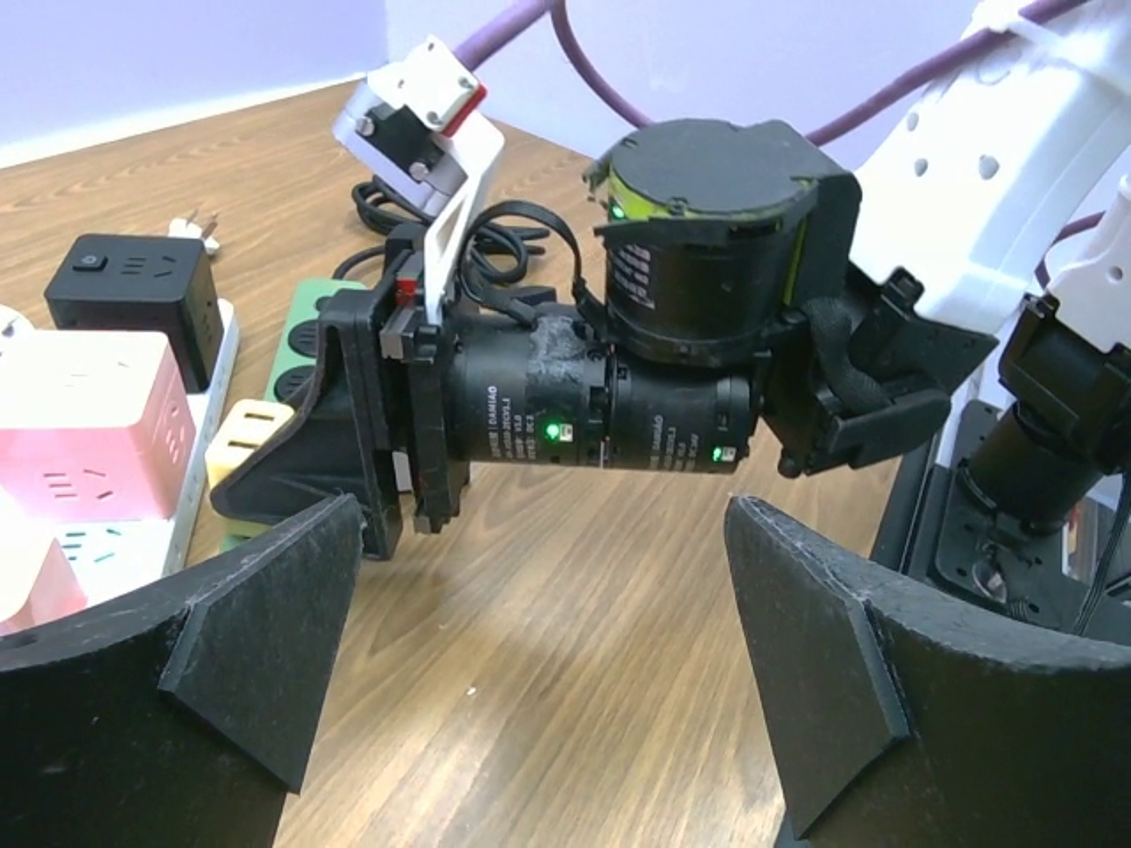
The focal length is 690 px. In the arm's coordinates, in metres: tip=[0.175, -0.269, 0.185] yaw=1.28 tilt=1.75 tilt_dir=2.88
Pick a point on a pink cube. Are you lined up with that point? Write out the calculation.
Pink cube: pixel (96, 419)
Where the gripper would land if it went straight down: (488, 825)
Offset right in the picture ~ -0.166 m
Offset up in the picture ~ 0.102 m
Picture right, in the arm's axes = (cos(yaw), sin(yaw)) = (cos(1.28), sin(1.28)) = (0.287, 0.958)
Picture up, in the arm's axes = (-sin(yaw), cos(yaw)) = (-0.958, 0.287)
Move = offset right * picture right + offset up * picture up = -0.166 * (0.287, 0.958) + 0.102 * (-0.958, 0.287) = (-0.145, -0.130) m
New position = tip + move = (0.175, -0.269) + (-0.145, -0.130) = (0.030, -0.399) m
Distance to move = sqrt((-0.145)**2 + (-0.130)**2) = 0.195 m
Lined up (within 0.02 m)? 0.195 >= 0.02, so no
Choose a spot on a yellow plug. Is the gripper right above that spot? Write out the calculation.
Yellow plug: pixel (253, 423)
Where the gripper would land if it went straight down: (488, 825)
Offset right in the picture ~ -0.113 m
Offset up in the picture ~ 0.117 m
Picture right, in the arm's axes = (cos(yaw), sin(yaw)) = (cos(1.28), sin(1.28)) = (0.287, 0.958)
Picture up, in the arm's axes = (-sin(yaw), cos(yaw)) = (-0.958, 0.287)
Move = offset right * picture right + offset up * picture up = -0.113 * (0.287, 0.958) + 0.117 * (-0.958, 0.287) = (-0.145, -0.075) m
New position = tip + move = (0.175, -0.269) + (-0.145, -0.075) = (0.030, -0.344) m
Distance to move = sqrt((-0.145)**2 + (-0.075)**2) = 0.163 m
Lined up (within 0.02 m)? 0.163 >= 0.02, so no
